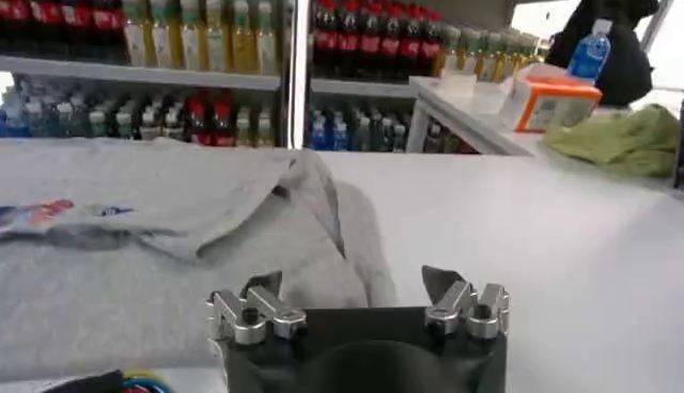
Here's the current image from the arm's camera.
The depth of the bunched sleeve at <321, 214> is 33.4 cm.
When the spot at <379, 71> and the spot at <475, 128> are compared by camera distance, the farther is the spot at <379, 71>.
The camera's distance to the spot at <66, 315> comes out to 20.7 cm.
